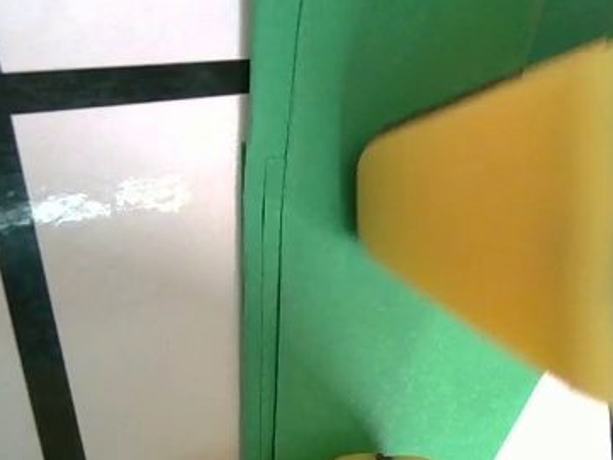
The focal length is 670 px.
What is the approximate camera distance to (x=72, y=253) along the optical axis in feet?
0.236

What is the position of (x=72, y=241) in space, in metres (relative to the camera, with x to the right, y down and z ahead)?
(-0.024, 0.001, 0.072)

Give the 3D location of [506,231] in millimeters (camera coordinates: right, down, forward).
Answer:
(19, 0, 64)

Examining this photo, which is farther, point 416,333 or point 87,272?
point 416,333

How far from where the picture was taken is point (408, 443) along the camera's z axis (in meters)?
0.098

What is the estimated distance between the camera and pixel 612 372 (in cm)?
5.8

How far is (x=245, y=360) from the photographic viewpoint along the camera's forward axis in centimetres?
8.3

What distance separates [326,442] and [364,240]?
0.028 m

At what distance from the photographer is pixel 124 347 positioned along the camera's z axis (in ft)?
0.247

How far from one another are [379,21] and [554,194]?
40 mm

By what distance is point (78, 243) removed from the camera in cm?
7.2

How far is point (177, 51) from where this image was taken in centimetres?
7.7

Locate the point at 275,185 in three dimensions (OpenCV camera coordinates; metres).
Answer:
(-0.004, -0.005, 0.083)

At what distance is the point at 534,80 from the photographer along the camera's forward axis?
0.060m

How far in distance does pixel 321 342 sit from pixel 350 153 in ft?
0.082

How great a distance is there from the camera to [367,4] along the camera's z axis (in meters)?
0.087

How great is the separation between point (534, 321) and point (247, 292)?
0.035 meters

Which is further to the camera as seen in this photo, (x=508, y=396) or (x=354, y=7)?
(x=508, y=396)

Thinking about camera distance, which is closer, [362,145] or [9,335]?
[9,335]

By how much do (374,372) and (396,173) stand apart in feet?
0.102

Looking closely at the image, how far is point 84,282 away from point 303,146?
0.030m
